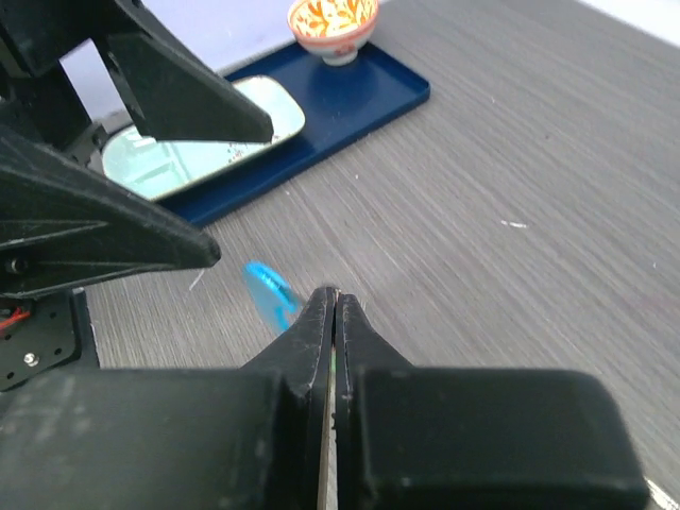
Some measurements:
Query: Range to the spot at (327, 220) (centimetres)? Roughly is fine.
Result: 40
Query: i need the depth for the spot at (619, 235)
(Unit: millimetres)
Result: 352
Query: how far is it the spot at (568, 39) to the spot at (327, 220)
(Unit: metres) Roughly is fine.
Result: 0.40
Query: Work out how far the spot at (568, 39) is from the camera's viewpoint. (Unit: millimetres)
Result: 514
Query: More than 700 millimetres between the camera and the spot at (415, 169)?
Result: Nope.
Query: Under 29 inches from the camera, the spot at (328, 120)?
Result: Yep.
